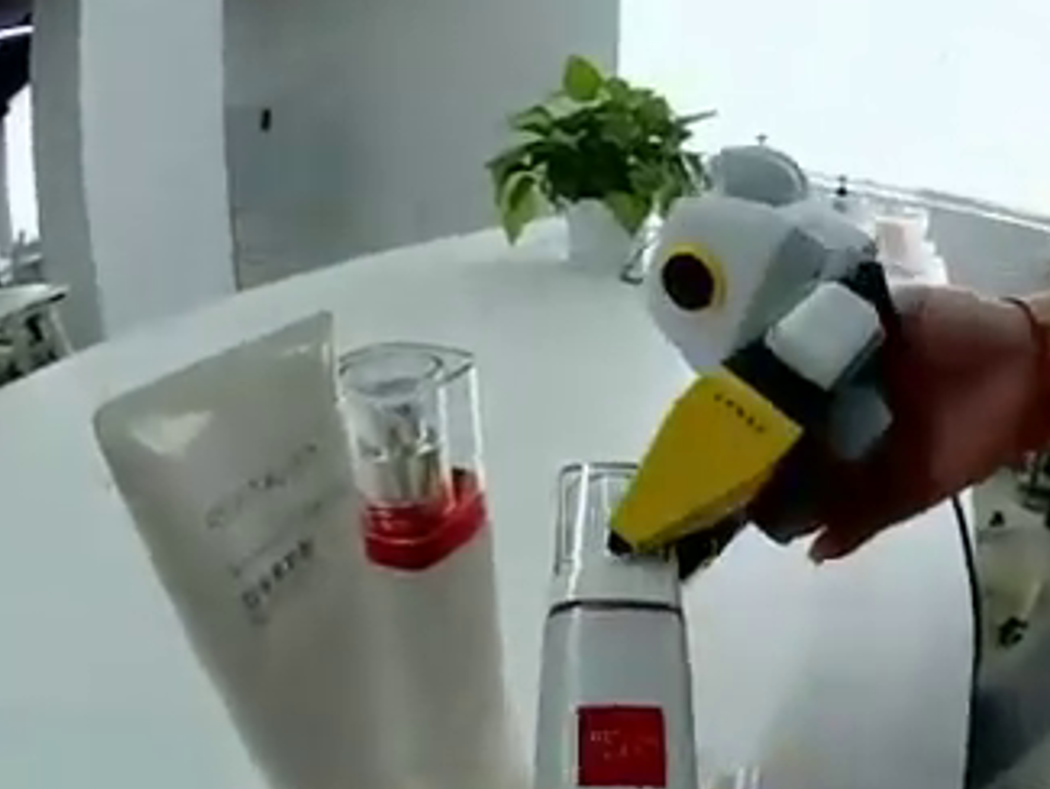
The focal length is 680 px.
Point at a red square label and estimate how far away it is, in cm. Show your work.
Location: (621, 748)
Endpoints: (579, 746), (663, 746)
Size in the image = 663 − 579 = 84 px
True size ≈ 1.4 cm
Distance = focal length × true size ÷ size in the image = 680 × 1.4 ÷ 84 = 11.3 cm
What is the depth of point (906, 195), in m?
1.995
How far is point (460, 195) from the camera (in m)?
2.648
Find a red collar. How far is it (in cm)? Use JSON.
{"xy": [411, 554], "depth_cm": 17.0}
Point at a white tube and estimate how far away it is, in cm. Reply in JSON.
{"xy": [260, 570], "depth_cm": 12.2}
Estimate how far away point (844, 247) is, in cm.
20.9
